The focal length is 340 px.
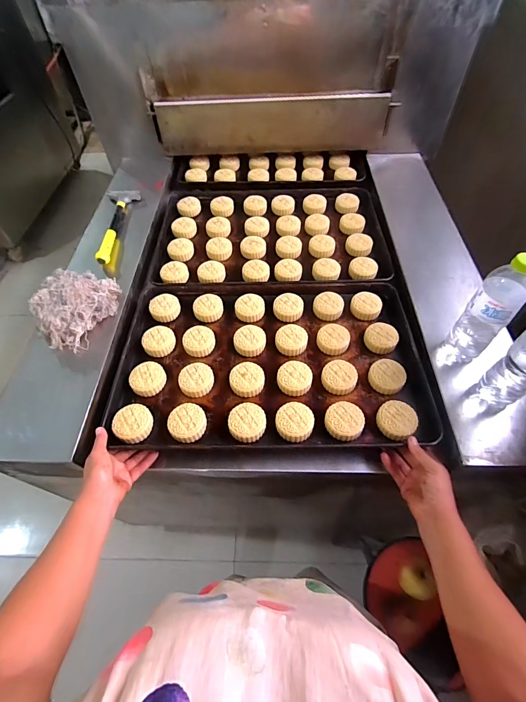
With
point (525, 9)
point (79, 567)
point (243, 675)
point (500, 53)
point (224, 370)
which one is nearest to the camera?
point (243, 675)

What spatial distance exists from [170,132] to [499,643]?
4.318ft

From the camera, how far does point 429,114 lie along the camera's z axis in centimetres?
102.0

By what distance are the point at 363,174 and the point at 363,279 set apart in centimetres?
44.3

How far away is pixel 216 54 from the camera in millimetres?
915

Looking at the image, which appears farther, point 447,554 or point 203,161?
point 203,161

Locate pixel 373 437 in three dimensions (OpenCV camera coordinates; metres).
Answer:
(0.198, 0.154, 0.600)

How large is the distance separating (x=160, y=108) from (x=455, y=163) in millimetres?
1485

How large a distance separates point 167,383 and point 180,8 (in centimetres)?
93.6

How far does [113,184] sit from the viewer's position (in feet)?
3.50

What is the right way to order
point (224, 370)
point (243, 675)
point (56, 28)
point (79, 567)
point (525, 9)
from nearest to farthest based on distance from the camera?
1. point (243, 675)
2. point (79, 567)
3. point (224, 370)
4. point (56, 28)
5. point (525, 9)

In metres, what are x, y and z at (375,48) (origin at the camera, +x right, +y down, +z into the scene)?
(0.299, -0.807, 0.895)

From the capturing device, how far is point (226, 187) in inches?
42.23

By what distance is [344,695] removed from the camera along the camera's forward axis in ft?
0.77

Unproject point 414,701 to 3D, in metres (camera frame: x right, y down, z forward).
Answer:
(0.106, 0.245, 0.235)

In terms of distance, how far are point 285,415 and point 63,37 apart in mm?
1183

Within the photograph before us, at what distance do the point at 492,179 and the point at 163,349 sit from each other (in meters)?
1.69

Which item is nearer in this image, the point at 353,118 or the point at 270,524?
the point at 353,118

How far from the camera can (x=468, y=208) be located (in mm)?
1668

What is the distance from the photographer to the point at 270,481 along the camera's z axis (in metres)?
0.71

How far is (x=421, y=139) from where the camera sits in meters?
1.07

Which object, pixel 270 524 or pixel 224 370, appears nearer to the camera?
pixel 224 370

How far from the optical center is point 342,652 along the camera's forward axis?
26.2 cm
